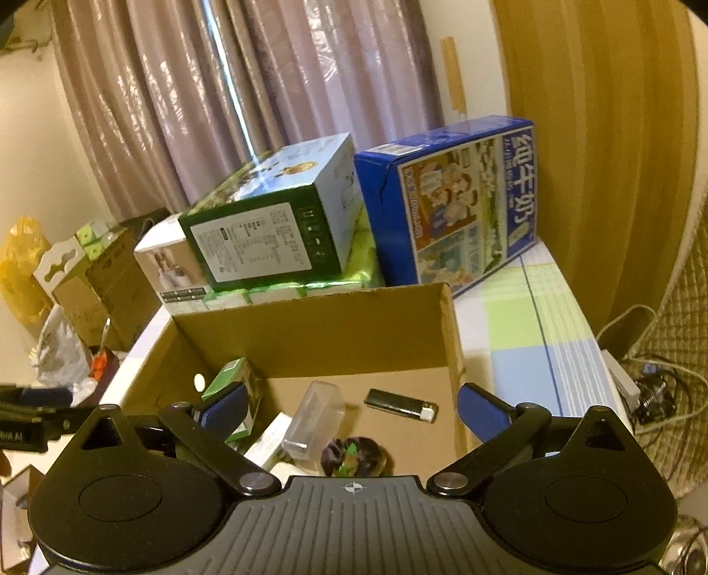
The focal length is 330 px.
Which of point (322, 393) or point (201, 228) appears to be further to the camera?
point (201, 228)

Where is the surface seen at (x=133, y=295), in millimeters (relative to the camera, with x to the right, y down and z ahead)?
(-904, -45, 1150)

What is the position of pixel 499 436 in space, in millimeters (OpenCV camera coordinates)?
(37, 33, 73)

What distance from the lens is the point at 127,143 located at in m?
1.29

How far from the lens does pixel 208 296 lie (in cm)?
46.5

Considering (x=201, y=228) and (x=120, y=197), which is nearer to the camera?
(x=201, y=228)

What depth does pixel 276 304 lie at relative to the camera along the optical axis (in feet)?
1.12

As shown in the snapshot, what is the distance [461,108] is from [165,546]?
3.101 ft

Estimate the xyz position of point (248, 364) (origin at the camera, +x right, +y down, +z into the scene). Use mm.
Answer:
(-137, 76, 413)

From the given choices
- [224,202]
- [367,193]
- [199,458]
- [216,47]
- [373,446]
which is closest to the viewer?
[199,458]

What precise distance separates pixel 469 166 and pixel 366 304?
0.733ft

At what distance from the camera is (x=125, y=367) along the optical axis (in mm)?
526

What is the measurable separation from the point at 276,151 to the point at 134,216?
1553 millimetres

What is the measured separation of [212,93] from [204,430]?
4.980 feet

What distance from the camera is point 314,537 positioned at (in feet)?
0.14

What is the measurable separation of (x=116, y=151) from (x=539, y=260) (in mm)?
1968

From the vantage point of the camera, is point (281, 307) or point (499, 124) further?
point (499, 124)

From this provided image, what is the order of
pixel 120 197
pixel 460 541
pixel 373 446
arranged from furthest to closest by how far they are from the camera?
pixel 120 197
pixel 373 446
pixel 460 541

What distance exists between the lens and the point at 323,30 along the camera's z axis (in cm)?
92.1

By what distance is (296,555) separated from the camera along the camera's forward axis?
0.127ft

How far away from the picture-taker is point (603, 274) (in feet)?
1.96

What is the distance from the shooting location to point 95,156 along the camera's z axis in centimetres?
130.3

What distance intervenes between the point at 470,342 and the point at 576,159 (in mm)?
406
